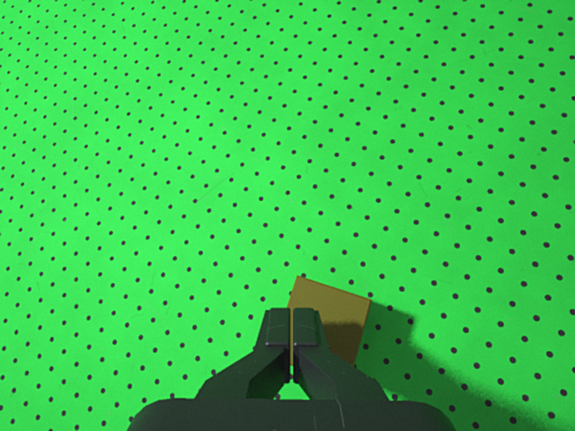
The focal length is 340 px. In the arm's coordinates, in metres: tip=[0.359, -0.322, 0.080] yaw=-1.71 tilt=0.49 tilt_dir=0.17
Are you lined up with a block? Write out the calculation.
Block: at (334, 314)
Where the gripper would land: (298, 322)
Offset right in the image ≈ 0.019 m
Offset up in the image ≈ 0.005 m
Image right, in the arm's axes = (cos(yaw), sin(yaw)) = (cos(-1.71), sin(-1.71)) = (-0.139, -0.990)
Image up, in the arm's axes = (-sin(yaw), cos(yaw)) = (0.990, -0.139)
Move = offset right × image right + offset up × image up = 0.019 × (-0.139, -0.990) + 0.005 × (0.990, -0.139) = (0.002, -0.020) m
New position = tip + move = (0.359, -0.322) + (0.002, -0.020) = (0.361, -0.342) m
Length of the move = √(0.002² + (-0.020)²) = 0.02010 m
Lined up (within 0.02 m)? 0.02010 ≥ 0.02, so no
